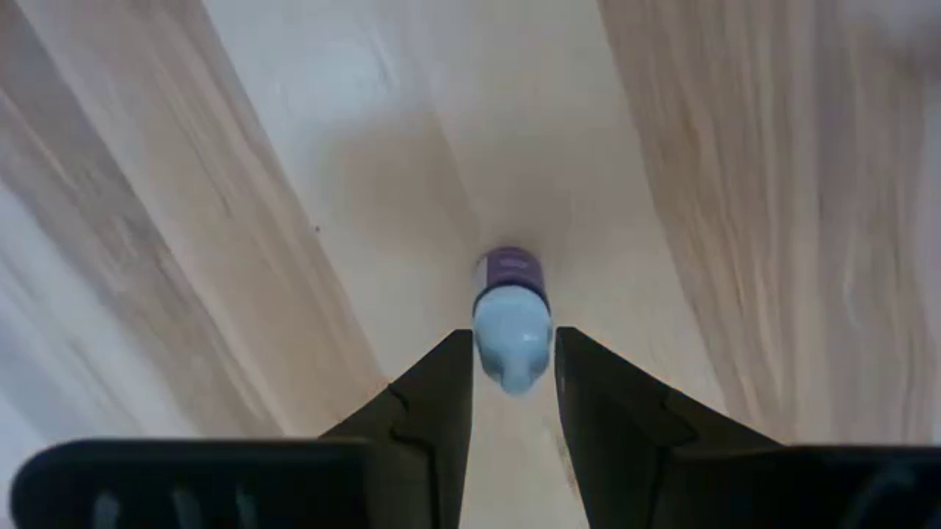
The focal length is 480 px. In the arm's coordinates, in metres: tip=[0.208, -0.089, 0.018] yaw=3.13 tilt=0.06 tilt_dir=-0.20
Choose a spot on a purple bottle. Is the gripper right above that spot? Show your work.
Purple bottle: pixel (512, 312)
Spot straight below the gripper: (518, 352)
Error right in the picture ≈ -0.002 m
Error up in the picture ≈ 0.011 m
Picture right, in the arm's axes = (cos(yaw), sin(yaw)) = (cos(3.13), sin(3.13)) = (-1.000, 0.012)
Picture up, in the arm's axes = (-sin(yaw), cos(yaw)) = (-0.012, -1.000)
Move = error right * picture right + error up * picture up = -0.002 * (-1.000, 0.012) + 0.011 * (-0.012, -1.000) = (0.002, -0.011) m
New position = tip + move = (0.208, -0.089) + (0.002, -0.011) = (0.210, -0.100) m
Distance to move = sqrt(0.002^2 + (-0.011)^2) = 0.011 m
Lined up (within 0.02 m)? 0.011 < 0.02, so yes
